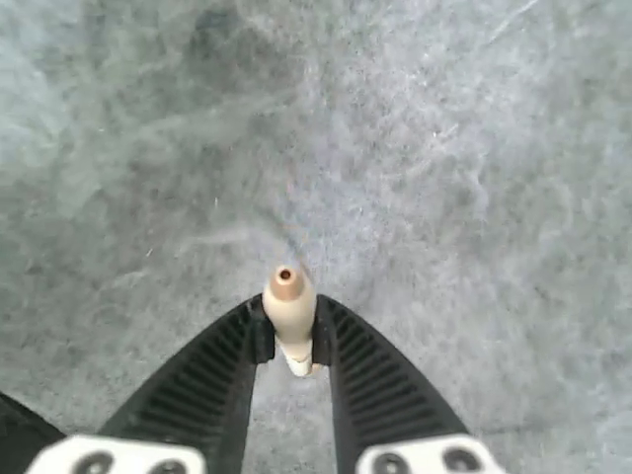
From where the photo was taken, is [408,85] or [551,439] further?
[551,439]

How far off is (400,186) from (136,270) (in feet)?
0.446

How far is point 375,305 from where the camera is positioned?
0.757 ft

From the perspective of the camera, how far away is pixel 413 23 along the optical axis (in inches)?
7.25

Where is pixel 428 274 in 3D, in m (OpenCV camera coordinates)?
(0.053, 0.018, 0.225)

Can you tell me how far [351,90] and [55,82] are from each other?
4.99 inches

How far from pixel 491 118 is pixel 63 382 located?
0.259 meters

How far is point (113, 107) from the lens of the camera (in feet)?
0.640

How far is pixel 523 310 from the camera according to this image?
0.765 ft

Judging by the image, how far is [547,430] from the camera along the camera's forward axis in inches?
10.26

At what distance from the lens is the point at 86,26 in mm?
184

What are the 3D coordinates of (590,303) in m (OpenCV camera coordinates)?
(0.138, 0.034, 0.232)

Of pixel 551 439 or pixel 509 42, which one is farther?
pixel 551 439

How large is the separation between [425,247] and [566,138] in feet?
0.260

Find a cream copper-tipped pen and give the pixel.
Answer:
(285, 291)

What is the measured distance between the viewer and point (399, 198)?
0.211 meters

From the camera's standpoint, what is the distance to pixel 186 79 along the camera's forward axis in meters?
0.191
